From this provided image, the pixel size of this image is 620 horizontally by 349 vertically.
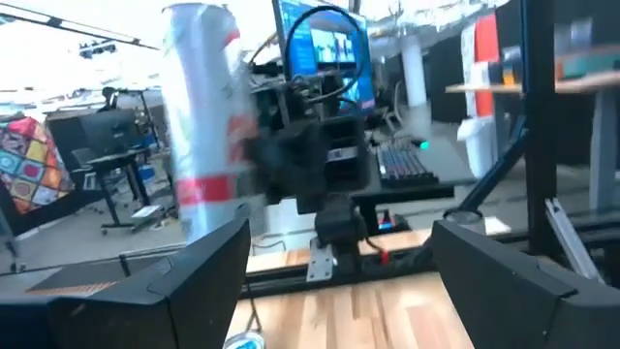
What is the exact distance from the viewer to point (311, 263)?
2.186ft

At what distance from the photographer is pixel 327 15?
103.5 centimetres

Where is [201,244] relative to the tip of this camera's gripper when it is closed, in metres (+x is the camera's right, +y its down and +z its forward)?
(-0.040, -0.001, -0.027)

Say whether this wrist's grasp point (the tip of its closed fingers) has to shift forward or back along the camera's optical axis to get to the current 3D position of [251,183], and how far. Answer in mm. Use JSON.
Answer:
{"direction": "forward", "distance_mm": 96}

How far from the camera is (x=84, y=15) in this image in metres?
3.25

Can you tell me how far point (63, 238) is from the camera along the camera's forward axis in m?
4.05

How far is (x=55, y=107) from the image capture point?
15.455 ft

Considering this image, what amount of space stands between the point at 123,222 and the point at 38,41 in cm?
300.1

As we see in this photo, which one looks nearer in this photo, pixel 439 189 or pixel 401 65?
pixel 439 189

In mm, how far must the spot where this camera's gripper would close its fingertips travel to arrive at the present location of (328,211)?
467

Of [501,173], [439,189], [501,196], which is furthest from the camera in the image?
[501,196]

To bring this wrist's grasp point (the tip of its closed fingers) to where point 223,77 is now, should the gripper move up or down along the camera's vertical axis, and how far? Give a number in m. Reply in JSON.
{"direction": "up", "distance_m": 0.082}

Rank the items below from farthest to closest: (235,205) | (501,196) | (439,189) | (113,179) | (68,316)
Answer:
(113,179)
(501,196)
(439,189)
(235,205)
(68,316)

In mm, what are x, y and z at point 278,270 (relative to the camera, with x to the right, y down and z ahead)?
(-74, 201, 673)

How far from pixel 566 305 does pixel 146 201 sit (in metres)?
5.00

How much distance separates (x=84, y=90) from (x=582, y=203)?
245.41 inches

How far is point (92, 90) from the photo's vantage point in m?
4.77

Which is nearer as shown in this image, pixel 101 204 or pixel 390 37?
pixel 390 37

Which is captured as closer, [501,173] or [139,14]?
[501,173]

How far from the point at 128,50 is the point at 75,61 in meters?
0.78

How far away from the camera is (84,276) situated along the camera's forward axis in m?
2.88

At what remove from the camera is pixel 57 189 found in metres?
4.87

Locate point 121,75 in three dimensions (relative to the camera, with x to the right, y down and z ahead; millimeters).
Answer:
(-2964, -1584, 4817)

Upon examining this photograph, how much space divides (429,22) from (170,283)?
4601mm

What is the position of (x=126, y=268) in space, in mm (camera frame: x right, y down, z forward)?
(-317, 154, 528)

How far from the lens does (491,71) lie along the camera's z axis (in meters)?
2.60

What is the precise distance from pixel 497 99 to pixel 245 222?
3.55 m
